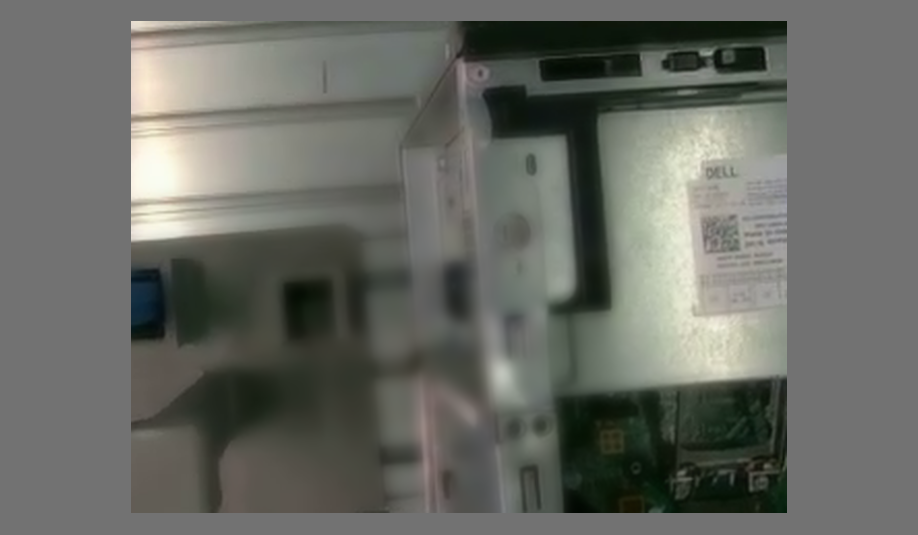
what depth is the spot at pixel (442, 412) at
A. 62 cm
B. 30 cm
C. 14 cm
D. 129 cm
B

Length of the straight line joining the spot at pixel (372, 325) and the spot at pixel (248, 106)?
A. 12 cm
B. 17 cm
A

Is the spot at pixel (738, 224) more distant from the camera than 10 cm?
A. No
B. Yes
B

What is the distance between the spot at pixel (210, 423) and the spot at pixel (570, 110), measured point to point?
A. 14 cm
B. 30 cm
A

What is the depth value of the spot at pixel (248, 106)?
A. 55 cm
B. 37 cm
B

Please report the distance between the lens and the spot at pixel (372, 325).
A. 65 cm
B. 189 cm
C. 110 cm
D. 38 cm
D

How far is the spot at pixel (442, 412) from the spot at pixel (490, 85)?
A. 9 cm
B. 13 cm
B

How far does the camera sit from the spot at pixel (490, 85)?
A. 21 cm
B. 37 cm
A

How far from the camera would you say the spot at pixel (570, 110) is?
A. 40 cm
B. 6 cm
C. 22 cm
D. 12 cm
C

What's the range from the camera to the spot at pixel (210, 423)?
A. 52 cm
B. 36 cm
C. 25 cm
C

